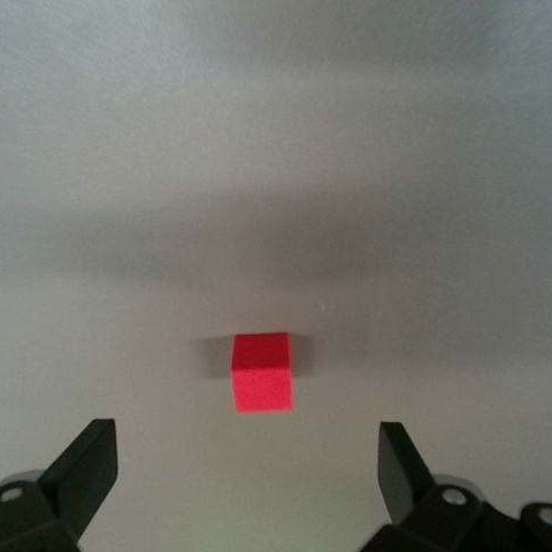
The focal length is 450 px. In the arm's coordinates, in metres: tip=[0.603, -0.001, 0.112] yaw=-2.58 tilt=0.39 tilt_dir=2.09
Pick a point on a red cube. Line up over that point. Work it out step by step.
Red cube: at (261, 355)
Spot straight below the gripper: (261, 293)
Error right in the image: about 0.000 m
Error up in the image: about -0.032 m
Image right, in the arm's axes = (cos(yaw), sin(yaw)) = (cos(-2.58), sin(-2.58)) = (-0.846, -0.533)
Image up, in the arm's axes = (-sin(yaw), cos(yaw)) = (0.533, -0.846)
Move = error right * image right + error up * image up = 0.000 * (-0.846, -0.533) + (-0.032) * (0.533, -0.846) = (-0.017, 0.027) m
Goal = tip + move = (0.603, -0.001) + (-0.017, 0.027) = (0.586, 0.026) m
Distance to move = sqrt((-0.017)^2 + 0.027^2) = 0.032 m
Lined up before moving (within 0.02 m)? 0.032 >= 0.02, so no
